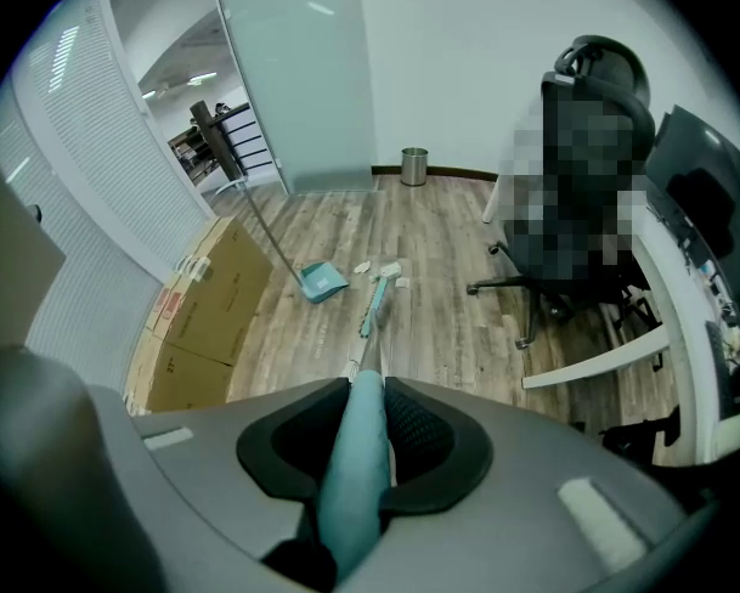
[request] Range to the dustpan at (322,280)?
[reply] 106.2 centimeters, roughly.
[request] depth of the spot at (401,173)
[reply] About 151.1 centimeters.
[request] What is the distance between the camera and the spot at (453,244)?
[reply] It's roughly 112.7 centimeters from the lens.
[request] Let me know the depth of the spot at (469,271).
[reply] About 101.8 centimeters from the camera.
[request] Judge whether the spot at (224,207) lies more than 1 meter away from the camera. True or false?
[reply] True.
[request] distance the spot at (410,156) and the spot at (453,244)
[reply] My estimate is 88.8 centimeters.
